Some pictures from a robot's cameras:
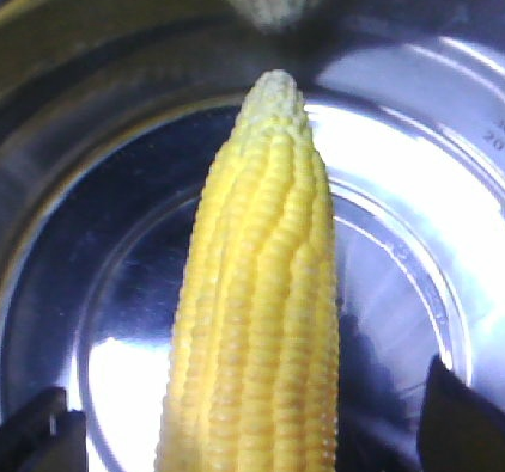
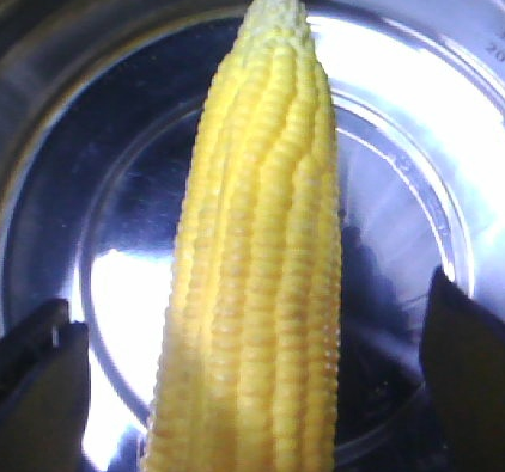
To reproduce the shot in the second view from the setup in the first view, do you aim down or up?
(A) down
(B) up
(A)

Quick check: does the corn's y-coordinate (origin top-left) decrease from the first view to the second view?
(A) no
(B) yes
(B)

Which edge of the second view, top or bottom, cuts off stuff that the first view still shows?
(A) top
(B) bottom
(A)

